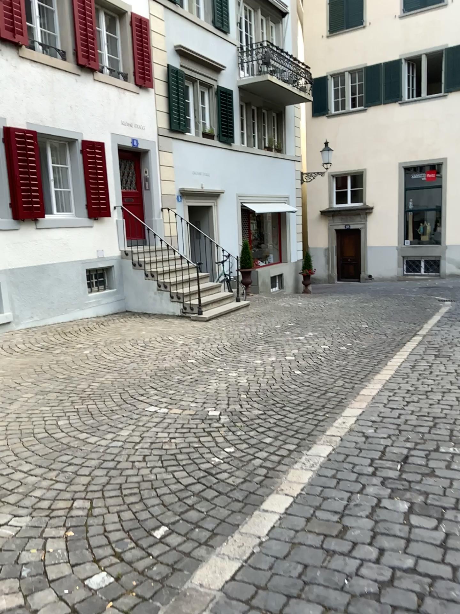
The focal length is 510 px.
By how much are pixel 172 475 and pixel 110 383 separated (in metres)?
2.08

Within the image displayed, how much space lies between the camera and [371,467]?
3068mm

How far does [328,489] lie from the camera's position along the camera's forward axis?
111 inches

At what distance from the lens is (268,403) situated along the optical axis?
4.39 metres

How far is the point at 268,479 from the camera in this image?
9.78 feet

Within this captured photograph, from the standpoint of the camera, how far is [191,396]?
4629 millimetres

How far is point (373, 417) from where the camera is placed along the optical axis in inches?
156

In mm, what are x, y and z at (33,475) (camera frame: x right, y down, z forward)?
(-1175, 1009, 3031)

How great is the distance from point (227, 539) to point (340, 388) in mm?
2595

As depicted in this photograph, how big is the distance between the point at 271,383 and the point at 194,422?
121 centimetres

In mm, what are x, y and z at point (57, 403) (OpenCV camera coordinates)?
(-1490, 839, 4375)

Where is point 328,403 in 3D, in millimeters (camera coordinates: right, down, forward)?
(831, 834, 4348)

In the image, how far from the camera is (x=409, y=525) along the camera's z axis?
95.4 inches

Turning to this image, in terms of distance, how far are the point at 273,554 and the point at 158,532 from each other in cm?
57

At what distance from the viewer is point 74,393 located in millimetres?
4641

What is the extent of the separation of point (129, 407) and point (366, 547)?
8.22ft

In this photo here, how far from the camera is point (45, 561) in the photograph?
7.21 ft
